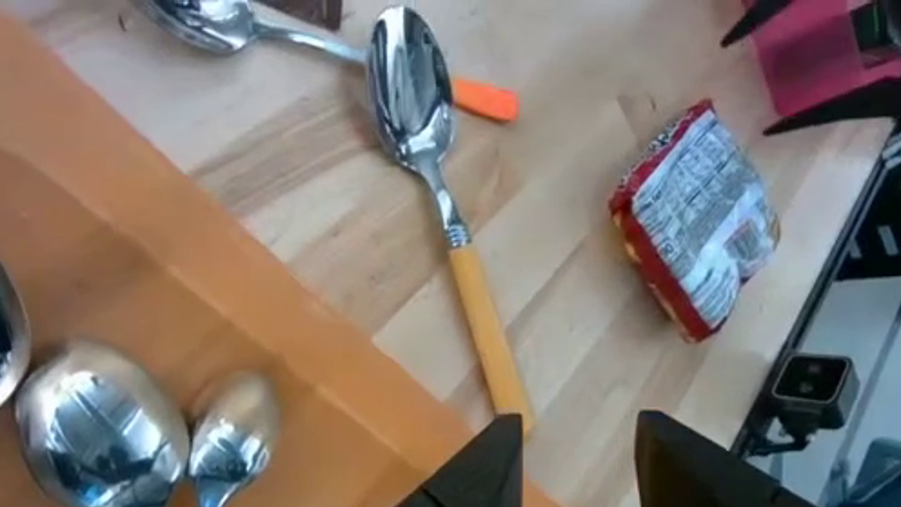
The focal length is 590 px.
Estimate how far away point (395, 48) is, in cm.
22.6
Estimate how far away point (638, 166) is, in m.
0.33
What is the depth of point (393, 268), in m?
0.25
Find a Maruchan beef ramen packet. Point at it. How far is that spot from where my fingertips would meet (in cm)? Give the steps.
Where the fingertips would meet: at (583, 435), depth ≈ 11.0 cm
Maruchan beef ramen packet: at (694, 217), depth ≈ 33.4 cm
Forward = object depth - fingertip depth = 33.4 - 11.0 = 22.4 cm
Right of the fingertips ≈ 8.4 cm
Down from the fingertips ≈ -8.5 cm
Distance = √(forward² + right² + down²) = √(22.4² + 8.4² + (-8.5)²) = 25.4 cm
